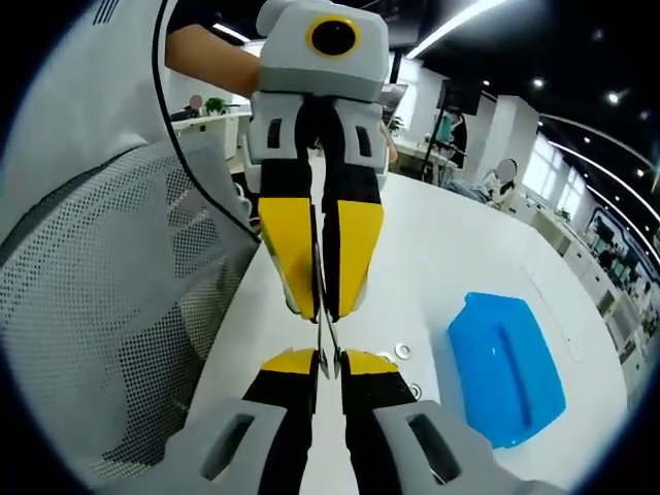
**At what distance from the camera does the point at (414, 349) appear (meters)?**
0.193 m

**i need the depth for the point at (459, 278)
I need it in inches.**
11.9 in

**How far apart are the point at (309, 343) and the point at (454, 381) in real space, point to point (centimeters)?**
15.0 cm

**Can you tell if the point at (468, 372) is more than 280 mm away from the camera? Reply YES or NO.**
NO

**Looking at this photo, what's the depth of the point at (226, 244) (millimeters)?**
243 mm

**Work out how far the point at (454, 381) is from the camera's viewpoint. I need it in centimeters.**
16.5 cm

